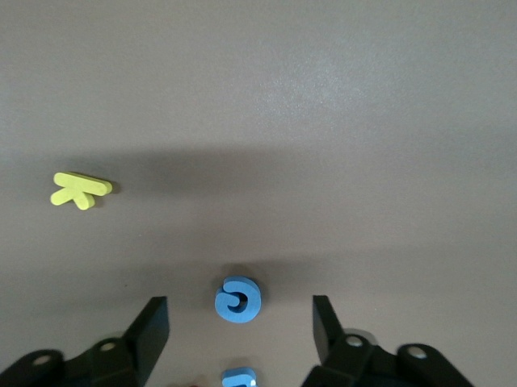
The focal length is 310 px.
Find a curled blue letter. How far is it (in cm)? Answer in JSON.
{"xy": [239, 300], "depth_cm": 21.3}
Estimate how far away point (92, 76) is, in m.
0.191
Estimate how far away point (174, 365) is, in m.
0.231
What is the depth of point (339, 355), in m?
0.102
